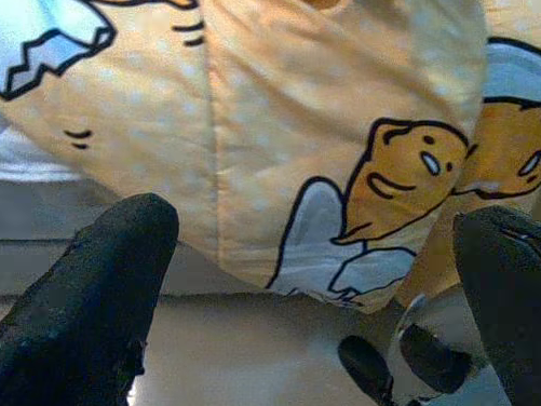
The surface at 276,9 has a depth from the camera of 359 mm.
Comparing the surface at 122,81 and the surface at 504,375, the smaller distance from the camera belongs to the surface at 504,375.
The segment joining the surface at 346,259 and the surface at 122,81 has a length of 287 mm.
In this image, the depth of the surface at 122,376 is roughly 76 mm.
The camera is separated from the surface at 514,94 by 395 mm.
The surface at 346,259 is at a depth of 480 mm.
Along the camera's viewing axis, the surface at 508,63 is 384 mm out.
